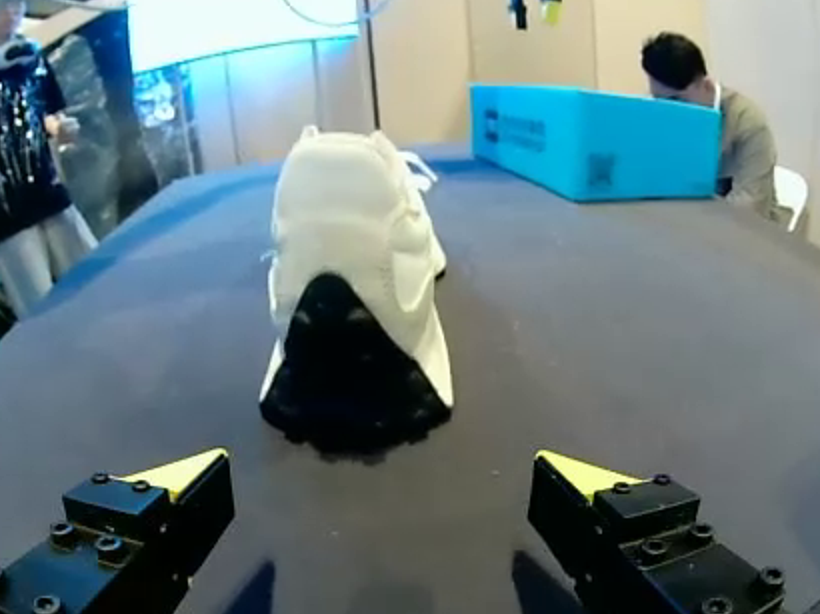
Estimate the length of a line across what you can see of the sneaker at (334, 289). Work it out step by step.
Physical size ≈ 6.8 cm
Edges: (269, 289), (435, 289)
Size in pixels = 435 - 269 = 166 px
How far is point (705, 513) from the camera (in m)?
0.118
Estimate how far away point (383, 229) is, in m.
0.146
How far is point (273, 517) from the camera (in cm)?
14.6
